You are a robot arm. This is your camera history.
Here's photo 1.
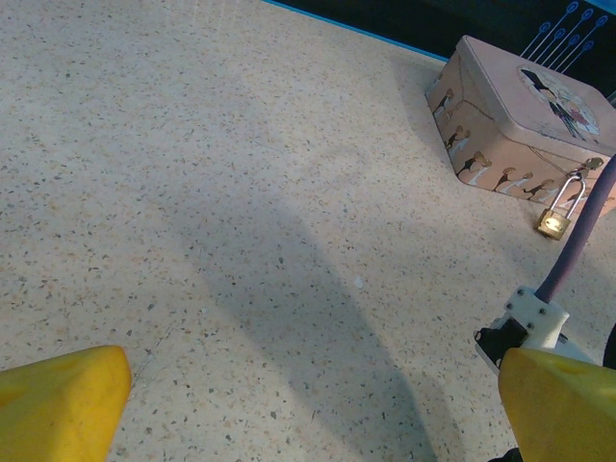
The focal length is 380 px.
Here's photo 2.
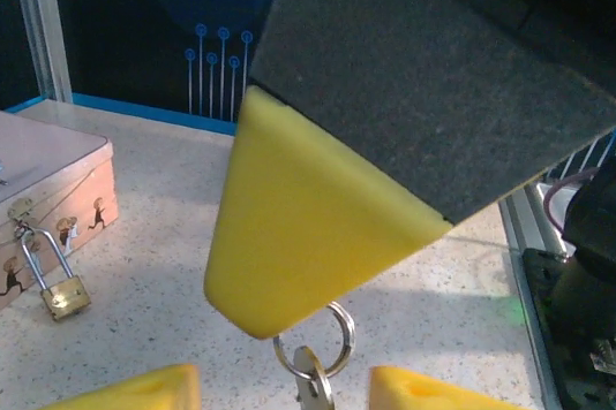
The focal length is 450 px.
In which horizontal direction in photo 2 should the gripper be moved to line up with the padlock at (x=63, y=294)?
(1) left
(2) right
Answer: 1
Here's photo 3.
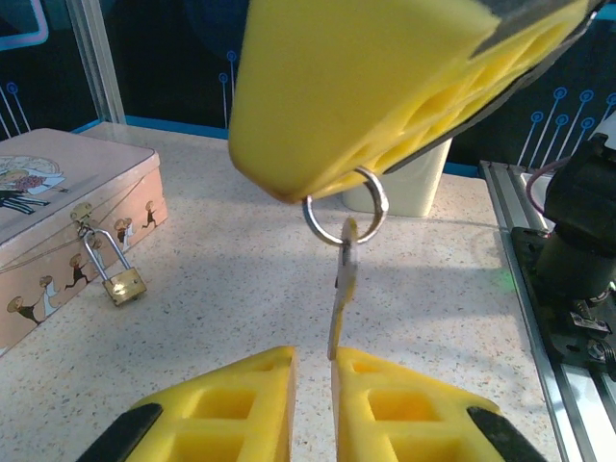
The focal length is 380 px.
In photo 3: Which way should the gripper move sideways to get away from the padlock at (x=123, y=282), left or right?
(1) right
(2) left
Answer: 1
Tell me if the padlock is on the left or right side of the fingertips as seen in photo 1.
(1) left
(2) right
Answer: 2
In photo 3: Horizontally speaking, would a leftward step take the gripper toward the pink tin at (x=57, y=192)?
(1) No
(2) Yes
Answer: 2
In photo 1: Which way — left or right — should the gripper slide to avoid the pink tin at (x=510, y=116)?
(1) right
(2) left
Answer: 2
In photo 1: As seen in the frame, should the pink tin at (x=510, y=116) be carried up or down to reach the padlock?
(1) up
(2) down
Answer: 2
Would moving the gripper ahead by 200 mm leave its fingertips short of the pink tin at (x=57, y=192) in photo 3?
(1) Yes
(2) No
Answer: 1
